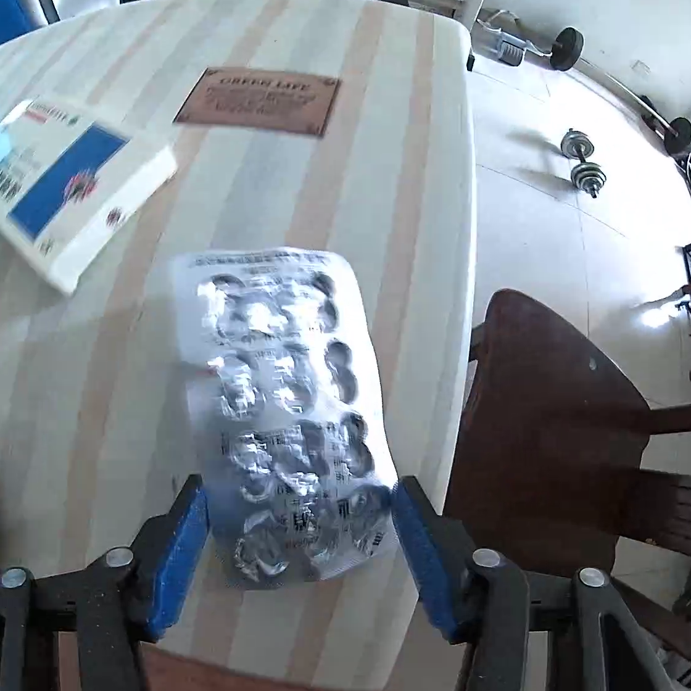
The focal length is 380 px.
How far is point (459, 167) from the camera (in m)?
0.15
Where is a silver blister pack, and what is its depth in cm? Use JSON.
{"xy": [285, 404], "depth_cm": 11.3}
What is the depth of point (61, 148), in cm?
13.0
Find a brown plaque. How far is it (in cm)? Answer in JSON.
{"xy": [247, 98], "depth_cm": 15.8}
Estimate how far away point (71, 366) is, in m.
0.14
